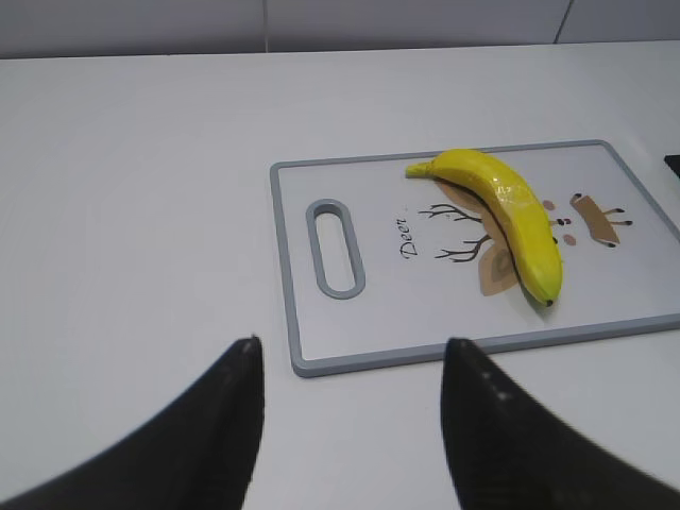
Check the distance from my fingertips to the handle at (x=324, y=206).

363 mm

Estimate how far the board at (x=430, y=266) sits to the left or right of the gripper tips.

right by 70 mm

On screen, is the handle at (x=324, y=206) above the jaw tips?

yes

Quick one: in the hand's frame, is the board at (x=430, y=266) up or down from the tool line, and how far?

down by 100 mm

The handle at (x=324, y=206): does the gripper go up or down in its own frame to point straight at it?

down

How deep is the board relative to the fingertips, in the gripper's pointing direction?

299 mm

